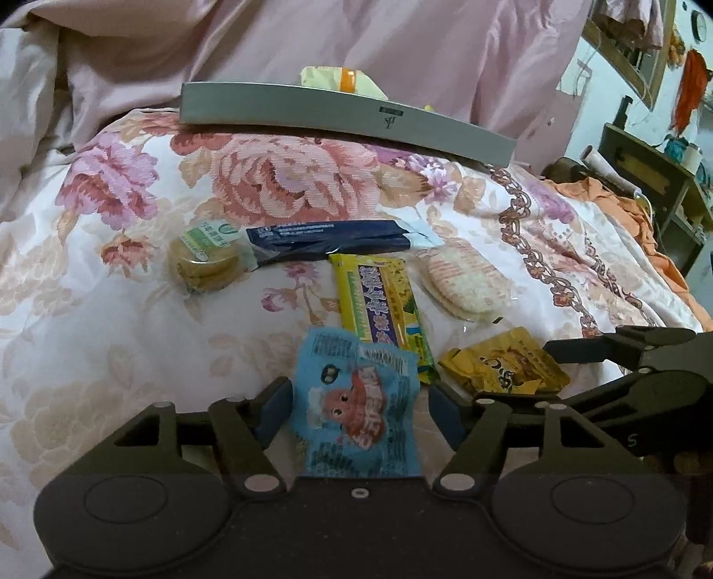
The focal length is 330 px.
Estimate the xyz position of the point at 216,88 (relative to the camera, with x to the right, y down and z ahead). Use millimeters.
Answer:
(-112, -171, 201)

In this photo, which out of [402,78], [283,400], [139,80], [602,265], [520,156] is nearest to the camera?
[283,400]

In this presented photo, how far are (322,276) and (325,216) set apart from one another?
0.071 meters

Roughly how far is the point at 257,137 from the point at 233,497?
0.268 metres

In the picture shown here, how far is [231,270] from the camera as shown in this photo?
0.651 ft

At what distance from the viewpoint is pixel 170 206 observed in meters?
0.227

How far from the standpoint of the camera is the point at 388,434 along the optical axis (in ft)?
0.425

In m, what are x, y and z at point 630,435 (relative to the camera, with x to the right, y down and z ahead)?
(0.105, 0.050, 0.090)

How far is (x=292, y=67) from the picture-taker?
438 mm

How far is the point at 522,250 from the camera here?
35.2 cm

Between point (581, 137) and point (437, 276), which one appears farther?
point (581, 137)

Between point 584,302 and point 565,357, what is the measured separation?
0.452 ft

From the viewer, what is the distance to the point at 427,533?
47 mm

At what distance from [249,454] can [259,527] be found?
0.88 inches

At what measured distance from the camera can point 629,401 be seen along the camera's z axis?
3.90 inches

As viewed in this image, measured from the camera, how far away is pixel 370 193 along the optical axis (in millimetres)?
289

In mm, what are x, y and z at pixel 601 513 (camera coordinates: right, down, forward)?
(46, 39, 41)

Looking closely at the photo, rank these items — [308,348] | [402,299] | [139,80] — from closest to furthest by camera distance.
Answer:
[308,348] → [402,299] → [139,80]

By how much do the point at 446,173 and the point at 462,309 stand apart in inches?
6.18

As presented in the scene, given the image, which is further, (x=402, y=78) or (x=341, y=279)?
(x=402, y=78)

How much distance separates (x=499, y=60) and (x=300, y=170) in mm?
647

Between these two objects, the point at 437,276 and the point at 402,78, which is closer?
the point at 437,276

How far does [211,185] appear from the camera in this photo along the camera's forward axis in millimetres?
238
